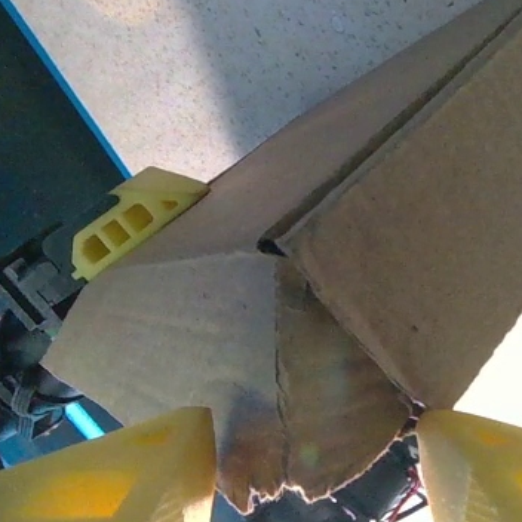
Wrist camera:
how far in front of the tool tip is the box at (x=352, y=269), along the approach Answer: 1.0 cm
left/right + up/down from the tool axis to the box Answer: 0.5 cm to the right, 2.5 cm up
